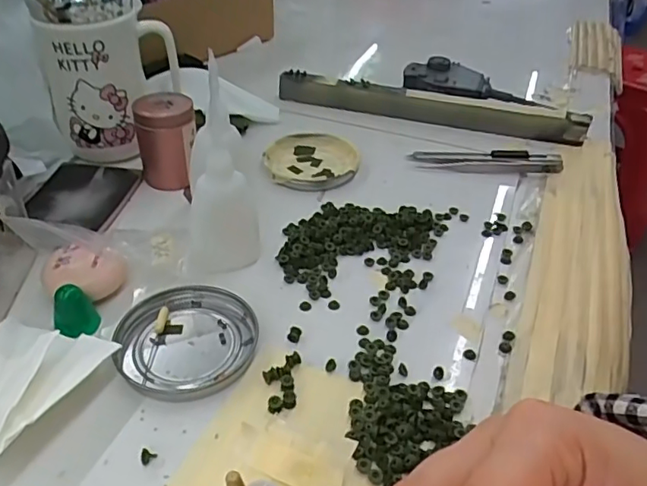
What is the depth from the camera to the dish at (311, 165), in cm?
48.9
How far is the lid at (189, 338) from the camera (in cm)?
32.8
